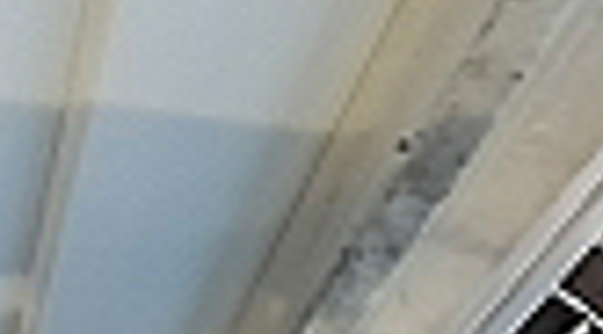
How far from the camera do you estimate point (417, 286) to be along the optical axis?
0.23m

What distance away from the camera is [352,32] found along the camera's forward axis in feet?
0.48

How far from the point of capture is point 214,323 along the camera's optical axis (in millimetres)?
190

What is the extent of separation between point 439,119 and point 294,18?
3.7 cm

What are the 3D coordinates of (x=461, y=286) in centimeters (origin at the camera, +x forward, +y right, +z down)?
(22.9, 5.3, 4.1)

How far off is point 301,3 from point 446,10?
0.117 ft

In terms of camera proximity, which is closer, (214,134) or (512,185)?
(214,134)

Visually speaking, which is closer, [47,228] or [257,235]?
[47,228]

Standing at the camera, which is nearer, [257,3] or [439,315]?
[257,3]

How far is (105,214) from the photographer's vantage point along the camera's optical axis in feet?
0.42

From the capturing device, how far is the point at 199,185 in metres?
0.14

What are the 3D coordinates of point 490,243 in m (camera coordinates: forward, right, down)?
(0.221, 0.059, 0.025)

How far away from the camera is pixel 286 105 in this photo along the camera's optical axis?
0.484ft

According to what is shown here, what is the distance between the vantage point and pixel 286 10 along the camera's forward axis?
0.426 ft

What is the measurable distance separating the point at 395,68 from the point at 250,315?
8.2 centimetres

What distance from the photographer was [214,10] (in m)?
0.12

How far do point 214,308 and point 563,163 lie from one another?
0.357ft

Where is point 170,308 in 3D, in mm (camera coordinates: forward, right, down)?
(167, -34, 37)

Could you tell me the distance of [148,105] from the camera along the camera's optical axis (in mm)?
119

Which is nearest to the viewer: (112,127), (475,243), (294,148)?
(112,127)

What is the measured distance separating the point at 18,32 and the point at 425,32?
8.8 cm

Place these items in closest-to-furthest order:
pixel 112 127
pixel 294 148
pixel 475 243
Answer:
pixel 112 127 < pixel 294 148 < pixel 475 243

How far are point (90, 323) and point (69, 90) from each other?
6.7 cm
